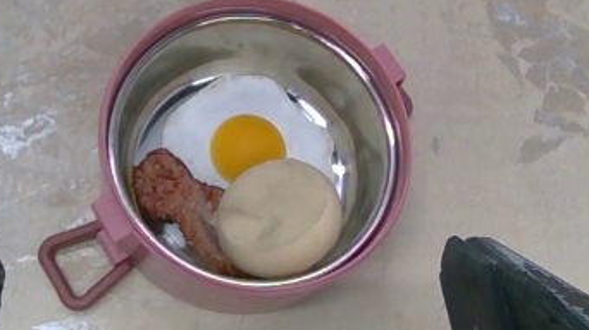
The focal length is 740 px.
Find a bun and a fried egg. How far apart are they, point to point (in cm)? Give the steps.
Bun: pixel (279, 219), depth ≈ 33.1 cm
Fried egg: pixel (243, 145), depth ≈ 38.5 cm
Difference across the image ≈ 3.7 cm
Depth difference = 38.5 - 33.1 = 5.4 cm
Distance = sqrt(difference across the image^2 + depth difference^2) = sqrt(3.7^2 + 5.4^2) = 6.5 cm
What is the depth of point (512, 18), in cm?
47.1
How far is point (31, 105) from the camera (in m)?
0.388
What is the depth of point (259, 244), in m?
0.326
